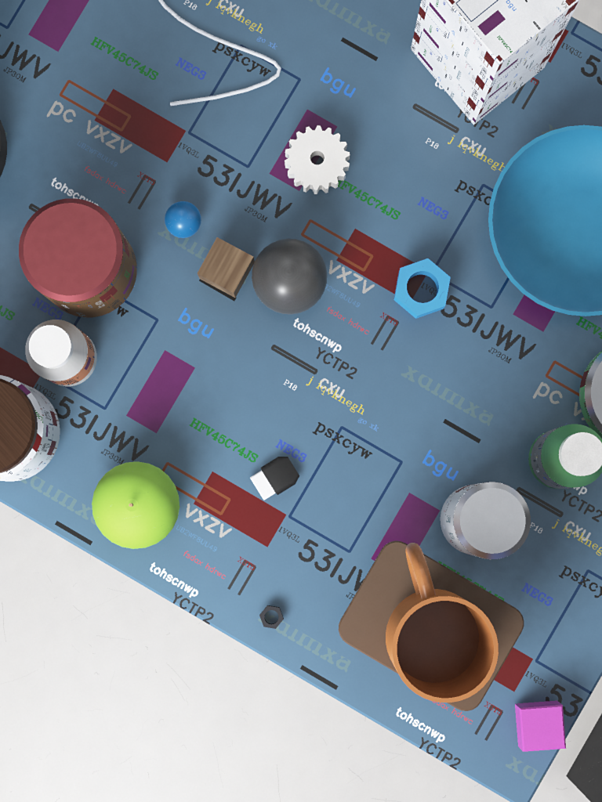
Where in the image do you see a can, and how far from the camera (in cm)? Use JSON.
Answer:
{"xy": [77, 258], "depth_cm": 125.1}

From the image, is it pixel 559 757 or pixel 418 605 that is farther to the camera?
pixel 559 757

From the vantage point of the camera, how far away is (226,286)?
1.33m

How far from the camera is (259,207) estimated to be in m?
1.36

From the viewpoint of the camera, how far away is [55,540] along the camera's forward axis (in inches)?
86.75

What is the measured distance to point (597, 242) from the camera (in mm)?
1357

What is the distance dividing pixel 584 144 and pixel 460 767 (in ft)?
1.57

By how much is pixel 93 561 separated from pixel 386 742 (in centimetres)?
42.4

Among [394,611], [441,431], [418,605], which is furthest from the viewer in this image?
[441,431]

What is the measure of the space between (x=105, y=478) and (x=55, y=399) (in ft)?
0.29

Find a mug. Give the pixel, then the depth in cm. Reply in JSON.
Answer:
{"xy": [440, 639], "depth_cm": 126.7}

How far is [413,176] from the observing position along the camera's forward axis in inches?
53.73

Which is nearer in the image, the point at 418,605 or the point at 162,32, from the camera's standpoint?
the point at 418,605

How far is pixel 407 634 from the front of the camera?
1.27 meters

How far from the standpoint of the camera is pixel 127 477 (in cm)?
129.8

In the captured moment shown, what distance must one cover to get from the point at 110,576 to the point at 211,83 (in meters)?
0.96

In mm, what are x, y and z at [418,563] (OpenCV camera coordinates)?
(79, 109, 1185)

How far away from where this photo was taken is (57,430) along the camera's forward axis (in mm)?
1336

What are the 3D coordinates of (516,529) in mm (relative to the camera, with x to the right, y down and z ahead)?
(148, 88, 1214)
